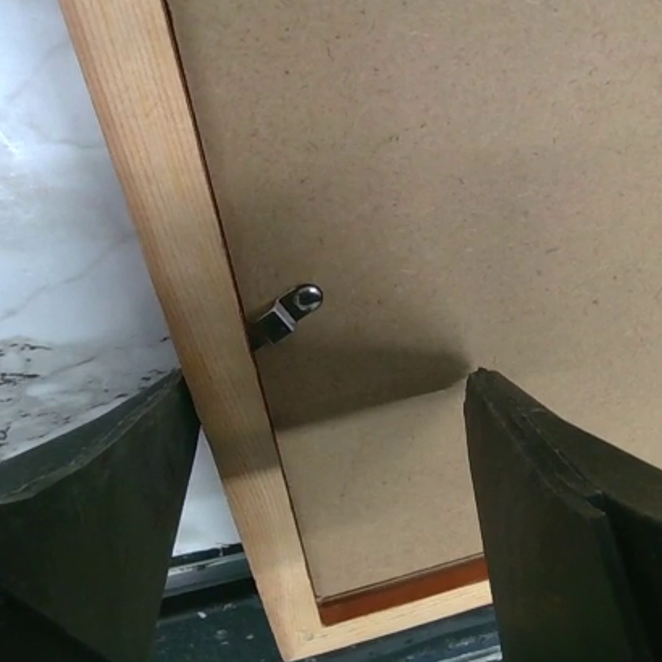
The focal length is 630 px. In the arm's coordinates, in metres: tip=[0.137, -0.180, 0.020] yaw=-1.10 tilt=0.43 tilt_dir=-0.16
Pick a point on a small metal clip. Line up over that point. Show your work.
Small metal clip: at (304, 299)
Where the gripper would land: (332, 372)
Gap right in the picture ≈ -0.006 m
Gap up in the picture ≈ 0.021 m
Picture right, in the arm's axes = (cos(yaw), sin(yaw)) = (cos(-1.10), sin(-1.10)) = (0.454, -0.891)
Picture up, in the arm's axes = (-sin(yaw), cos(yaw)) = (0.891, 0.454)
Move = gap right × picture right + gap up × picture up = -0.006 × (0.454, -0.891) + 0.021 × (0.891, 0.454) = (0.016, 0.015) m
Target = tip + move = (0.137, -0.180) + (0.016, 0.015) = (0.153, -0.165) m
Distance to move = √(0.016² + 0.015²) = 0.022 m
Lined up to begin with (within 0.02 m)? 0.022 ≥ 0.02, so no
